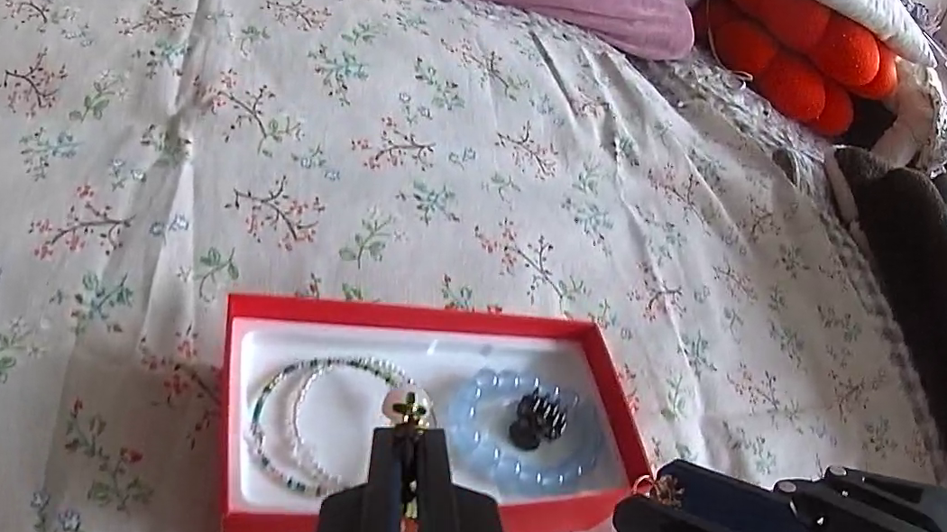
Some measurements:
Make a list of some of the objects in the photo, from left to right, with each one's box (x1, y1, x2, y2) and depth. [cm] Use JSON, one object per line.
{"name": "beaded bracelet", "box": [245, 357, 409, 497], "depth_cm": 19.8}
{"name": "beaded bracelet", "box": [446, 368, 604, 496], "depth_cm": 23.6}

